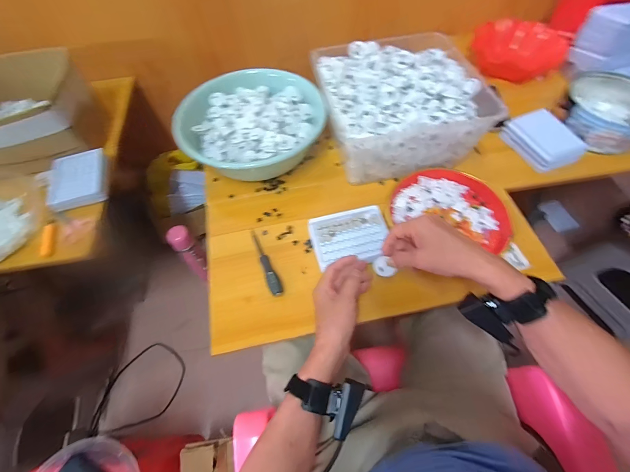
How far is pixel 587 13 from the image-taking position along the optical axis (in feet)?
2.205

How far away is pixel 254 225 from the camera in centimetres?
56.7

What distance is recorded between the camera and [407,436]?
411 mm

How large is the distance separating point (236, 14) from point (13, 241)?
67.2 centimetres

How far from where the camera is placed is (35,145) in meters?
0.696

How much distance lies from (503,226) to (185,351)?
2.970ft

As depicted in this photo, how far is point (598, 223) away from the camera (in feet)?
3.383

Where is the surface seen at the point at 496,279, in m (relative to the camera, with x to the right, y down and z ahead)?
(0.211, 0.051, 0.346)

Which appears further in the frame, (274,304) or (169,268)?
(169,268)

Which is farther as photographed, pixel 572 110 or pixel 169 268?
pixel 169 268

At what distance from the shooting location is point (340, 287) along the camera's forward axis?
1.402 feet

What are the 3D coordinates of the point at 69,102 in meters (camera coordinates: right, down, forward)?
(-0.536, -0.292, 0.649)

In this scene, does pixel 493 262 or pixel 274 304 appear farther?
pixel 274 304

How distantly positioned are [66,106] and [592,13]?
1179 millimetres

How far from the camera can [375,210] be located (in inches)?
21.01

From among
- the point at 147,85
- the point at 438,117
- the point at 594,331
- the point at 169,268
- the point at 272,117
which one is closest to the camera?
the point at 594,331

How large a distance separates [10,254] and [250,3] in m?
0.714

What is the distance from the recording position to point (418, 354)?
537mm

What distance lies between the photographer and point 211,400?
0.856 m

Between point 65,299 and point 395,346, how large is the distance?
90.7cm

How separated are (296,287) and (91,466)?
48.4cm

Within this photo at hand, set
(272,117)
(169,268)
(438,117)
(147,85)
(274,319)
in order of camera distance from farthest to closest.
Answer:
(169,268) > (147,85) > (272,117) > (438,117) > (274,319)

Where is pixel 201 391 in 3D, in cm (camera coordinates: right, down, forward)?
(-32.9, 45.1, 85.9)
